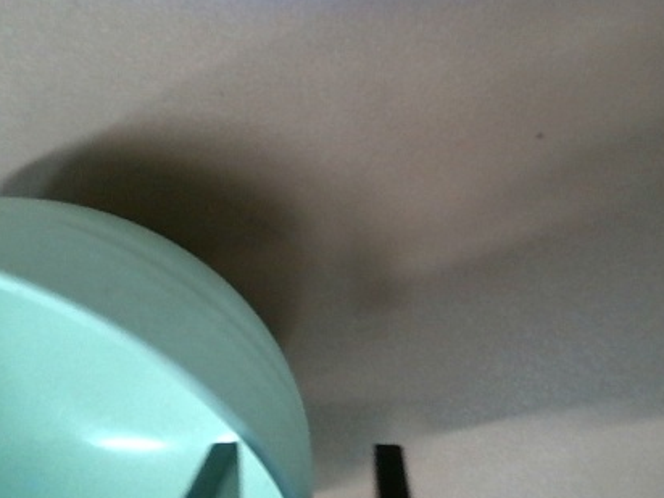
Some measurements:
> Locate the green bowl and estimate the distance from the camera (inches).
24,397, 7.5 inches
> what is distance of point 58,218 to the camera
around 5.0 inches
